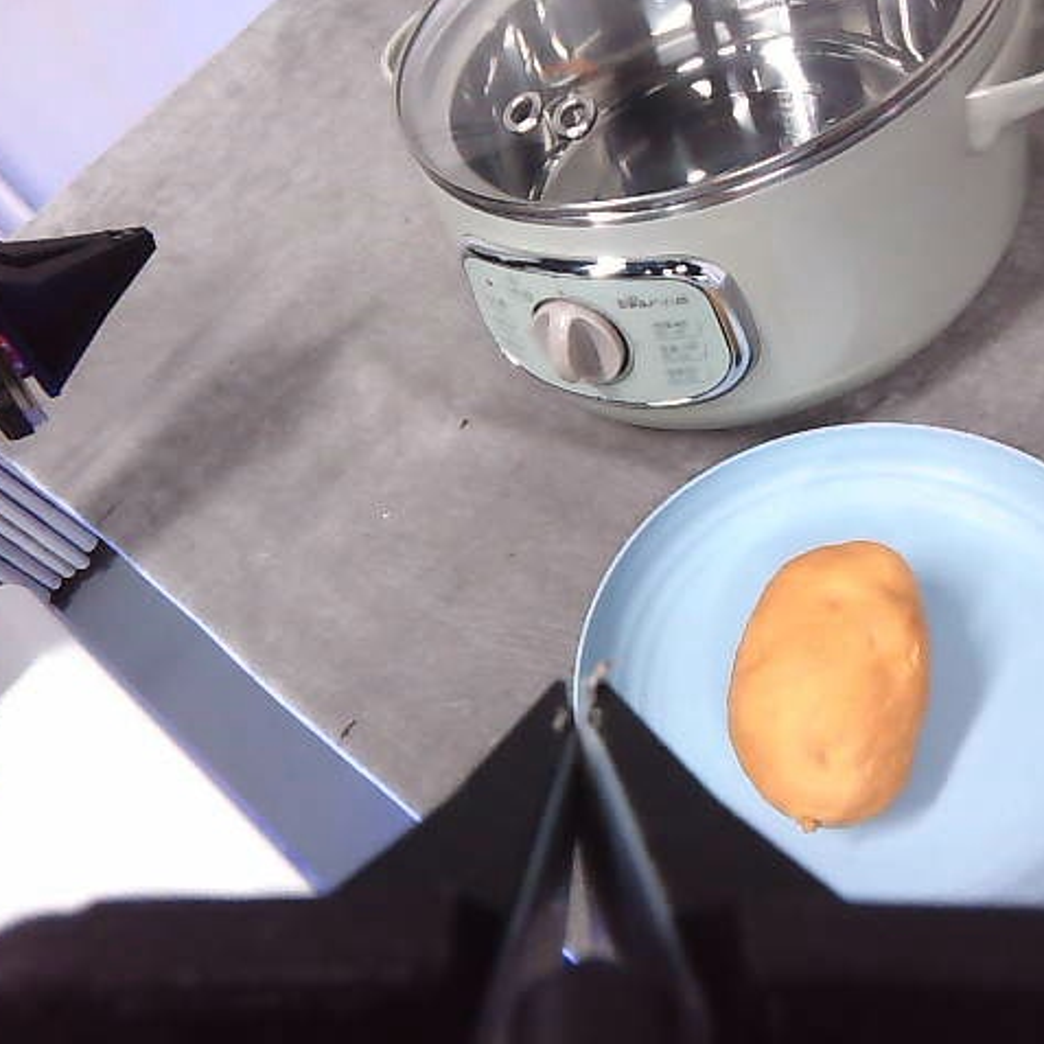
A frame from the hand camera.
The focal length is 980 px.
What depth would a depth sensor at the camera report for the potato?
Answer: 296 millimetres
Tell me if the potato would slide into a 30 millimetres opening without touching the sides.
Answer: No
Quick question, how long is the potato?
Answer: 88 millimetres
